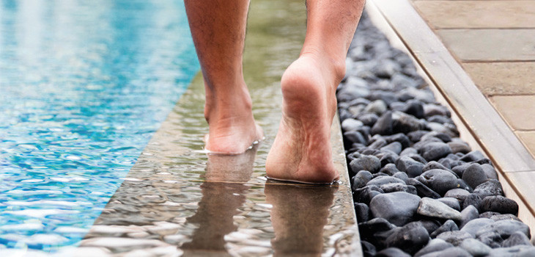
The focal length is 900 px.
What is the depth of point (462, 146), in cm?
155.3
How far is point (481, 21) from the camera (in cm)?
167.4
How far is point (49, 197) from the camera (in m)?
1.159
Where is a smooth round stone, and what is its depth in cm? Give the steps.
Position in the image: (504, 228)
Opposite edges: (477, 230), (528, 227)
Apparent span = √((528 - 477)² + (230 - 227)²) = 51 px
True span ≈ 6.5 cm
Depth = focal length × true span / apparent span = 900 × 6.5 / 51 = 114.7 cm
